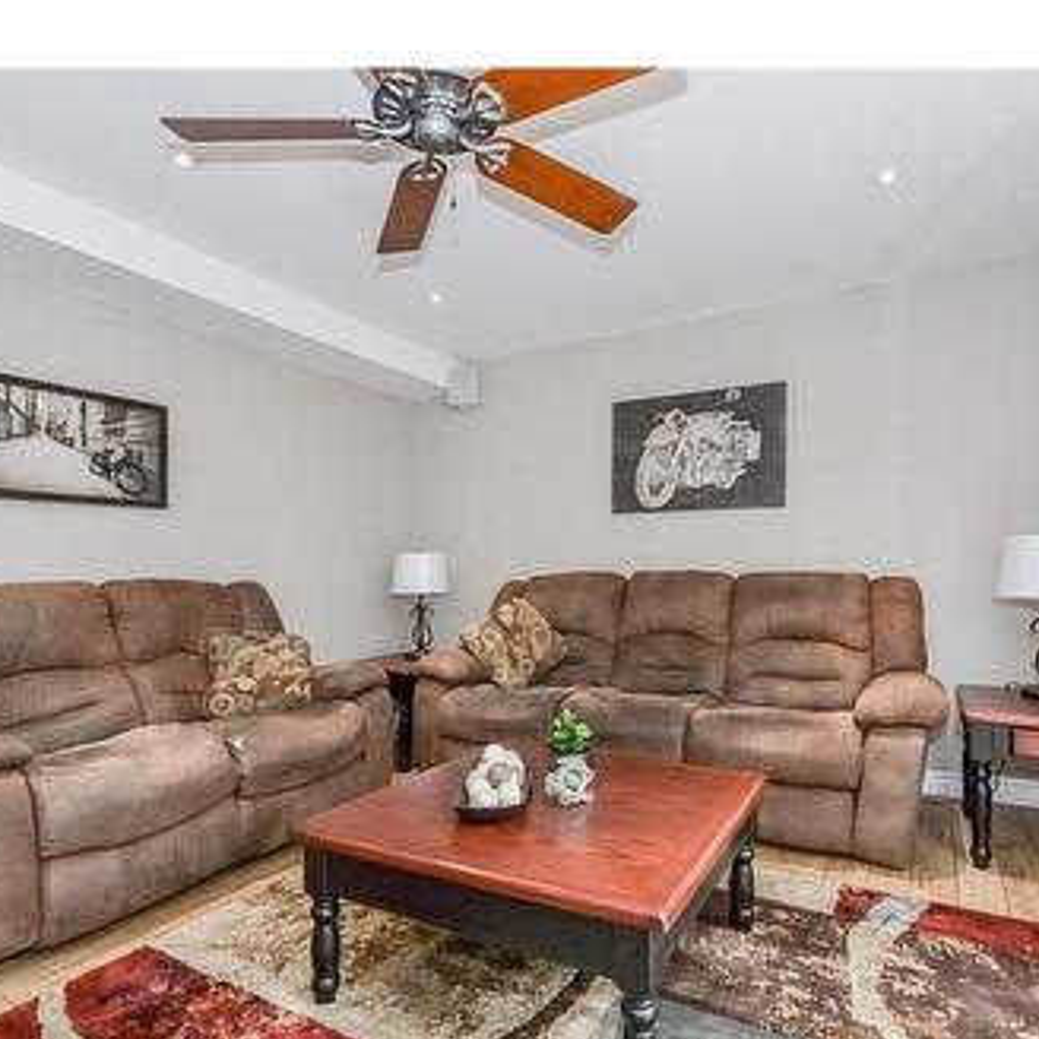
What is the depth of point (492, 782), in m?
1.836
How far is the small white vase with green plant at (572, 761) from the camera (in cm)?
199.3
